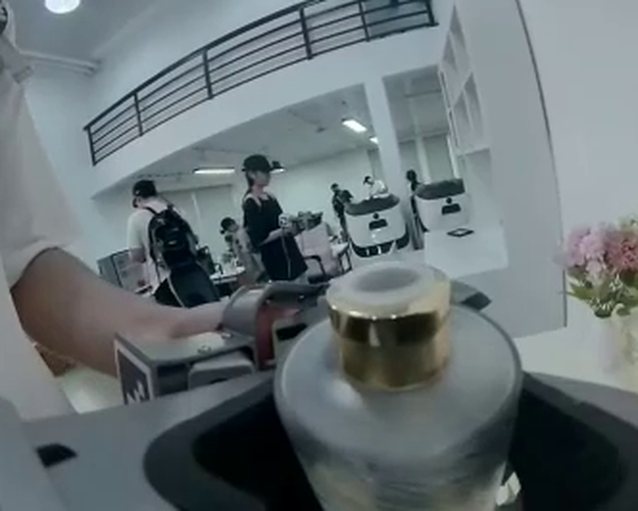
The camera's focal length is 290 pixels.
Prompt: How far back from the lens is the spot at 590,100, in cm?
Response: Roughly 46.0 cm.

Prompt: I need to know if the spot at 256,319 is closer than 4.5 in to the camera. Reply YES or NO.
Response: NO

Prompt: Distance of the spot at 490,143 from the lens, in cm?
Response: I'd estimate 88.7 cm.

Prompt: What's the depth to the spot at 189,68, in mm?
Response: Looks like 3698 mm.

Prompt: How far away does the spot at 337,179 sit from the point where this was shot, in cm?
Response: About 497.6 cm from the camera.

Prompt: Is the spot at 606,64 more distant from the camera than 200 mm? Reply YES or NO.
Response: YES

